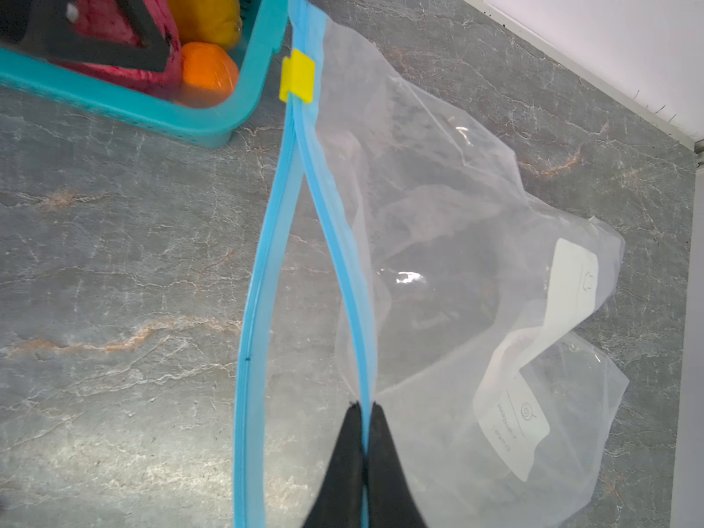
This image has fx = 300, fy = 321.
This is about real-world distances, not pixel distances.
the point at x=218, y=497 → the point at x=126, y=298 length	16.0 cm
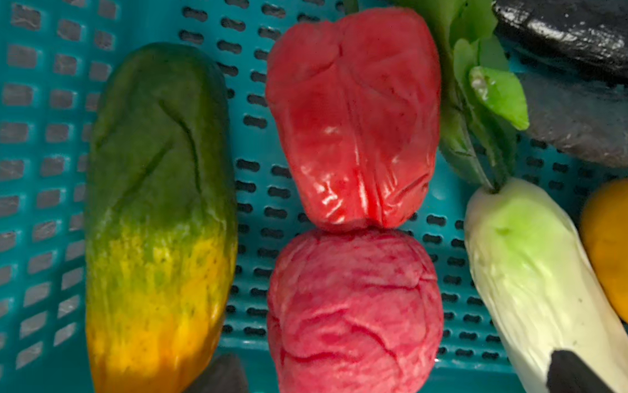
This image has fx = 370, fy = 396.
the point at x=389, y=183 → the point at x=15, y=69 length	11.4 cm
